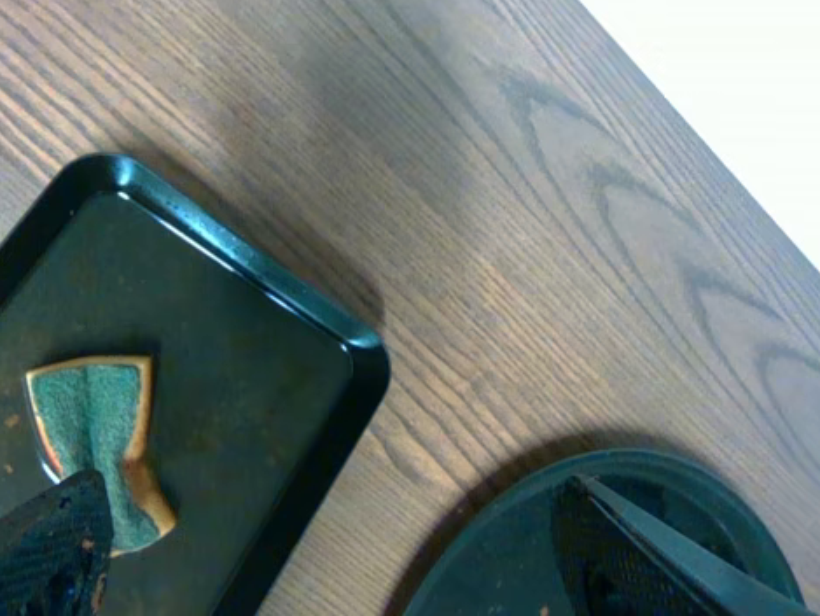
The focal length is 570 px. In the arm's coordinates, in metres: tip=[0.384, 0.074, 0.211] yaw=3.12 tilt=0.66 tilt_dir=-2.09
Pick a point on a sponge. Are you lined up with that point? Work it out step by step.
Sponge: at (90, 391)
Going straight down, the gripper lands at: (185, 407)
Error right in the picture ≈ -0.046 m
Error up in the picture ≈ 0.010 m
Picture right, in the arm's axes = (cos(yaw), sin(yaw)) = (cos(3.12), sin(3.12)) = (-1.000, 0.022)
Picture up, in the arm's axes = (-sin(yaw), cos(yaw)) = (-0.022, -1.000)
Move = error right × picture right + error up × picture up = -0.046 × (-1.000, 0.022) + 0.010 × (-0.022, -1.000) = (0.046, -0.011) m
New position = tip + move = (0.384, 0.074) + (0.046, -0.011) = (0.430, 0.063) m
Length of the move = √(0.046² + (-0.011)²) = 0.047 m
Lined up (within 0.02 m)? 0.047 ≥ 0.02, so no
